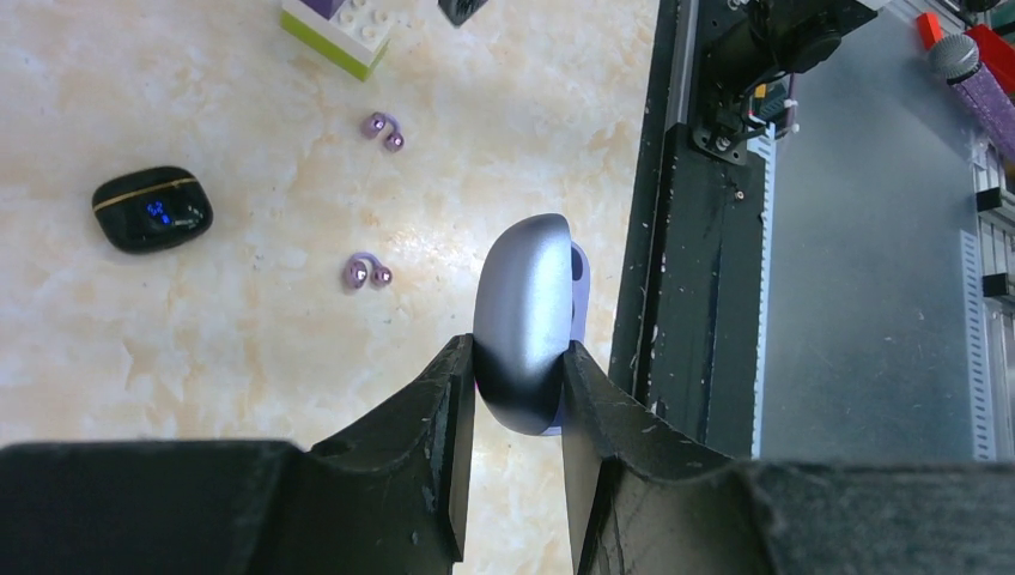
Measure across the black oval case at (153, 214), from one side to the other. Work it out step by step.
True size ≈ 4.4 cm
Opposite edges: (140, 171), (165, 249)
Apparent size = √((165 − 140)² + (249 − 171)²) = 82 px
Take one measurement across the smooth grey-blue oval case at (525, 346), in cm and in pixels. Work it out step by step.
True size ≈ 5.9 cm
Opposite edges: (514, 430), (544, 215)
Apparent size = √((544 − 514)² + (430 − 215)²) = 217 px
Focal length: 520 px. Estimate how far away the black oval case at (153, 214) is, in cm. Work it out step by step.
Distance = focal length × true size / apparent size = 520 × 4.4 / 82 = 27.9 cm
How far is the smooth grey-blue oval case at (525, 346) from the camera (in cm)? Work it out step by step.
Distance = focal length × true size / apparent size = 520 × 5.9 / 217 = 14.1 cm
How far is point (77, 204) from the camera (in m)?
0.285
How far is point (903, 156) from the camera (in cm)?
64.9
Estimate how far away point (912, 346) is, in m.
0.582
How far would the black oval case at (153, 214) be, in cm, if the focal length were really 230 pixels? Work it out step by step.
Distance = focal length × true size / apparent size = 230 × 4.4 / 82 = 12.3 cm
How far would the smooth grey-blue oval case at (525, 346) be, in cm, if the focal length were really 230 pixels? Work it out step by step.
Distance = focal length × true size / apparent size = 230 × 5.9 / 217 = 6.3 cm
